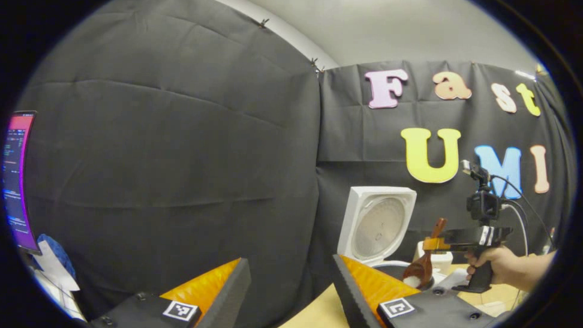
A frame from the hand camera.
Operator: Estimate how far from the lens the spot at pixel (x=161, y=62) is. Answer in cm. Return JSON.
Robot: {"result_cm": 45.6}
Operator: What's the camera's distance to the spot at pixel (x=170, y=55), in cm? Return JSON.
Robot: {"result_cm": 48.2}
Operator: What depth would a depth sensor at the camera report for the spot at pixel (x=309, y=113), in cm? Return JSON.
Robot: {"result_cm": 125.5}
Operator: how far away is the spot at pixel (x=436, y=262) from the spot at pixel (x=161, y=62)
Answer in cm. Return JSON.
Robot: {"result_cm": 123.1}
Operator: Compare the depth of the spot at pixel (x=171, y=96) and the spot at pixel (x=314, y=254). Which is farther? Return JSON.
Robot: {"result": "spot at pixel (x=314, y=254)"}
Operator: I want to know how far the spot at pixel (x=436, y=262) is from the camera. Answer in cm. Return JSON.
Robot: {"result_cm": 42.4}
